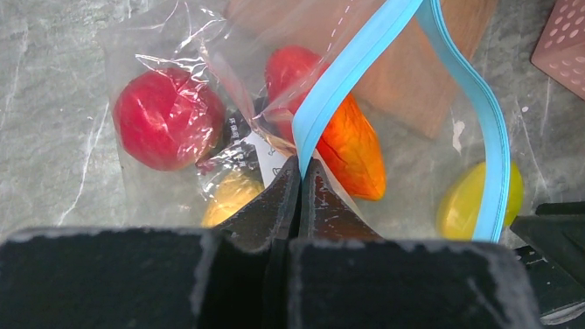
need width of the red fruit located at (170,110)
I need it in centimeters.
7.0 centimetres
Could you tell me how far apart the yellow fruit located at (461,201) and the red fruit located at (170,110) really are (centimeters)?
24.0 centimetres
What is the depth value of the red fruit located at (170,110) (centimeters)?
25.2 centimetres
